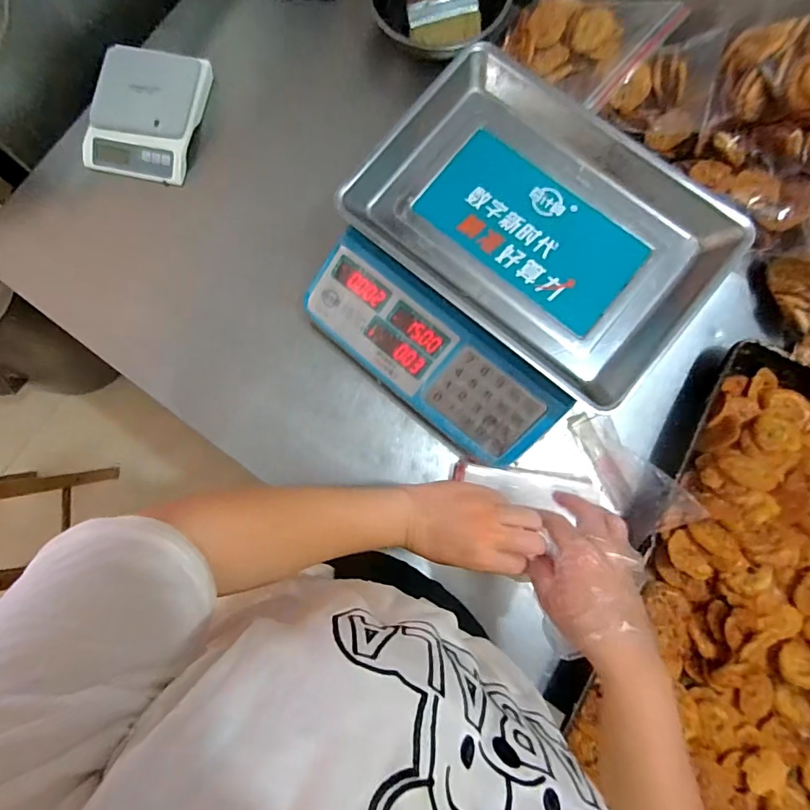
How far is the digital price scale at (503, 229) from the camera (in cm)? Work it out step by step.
Endpoints: (631, 139), (403, 404)
Actual span ≈ 40.9 cm
Span in pixels = √((631 − 403)² + (404 − 139)²) = 350 px
Focal length ≈ 480 px
Depth = focal length × actual span ÷ span in pixels = 480 × 40.9 ÷ 350 = 56.1 cm
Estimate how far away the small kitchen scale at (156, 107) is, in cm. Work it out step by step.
Endpoints: (159, 50), (135, 178)
Actual span ≈ 19.1 cm
Span in pixels = √((159 − 135)² + (178 − 50)²) = 130 px
Depth = focal length × actual span ÷ span in pixels = 480 × 19.1 ÷ 130 = 70.5 cm
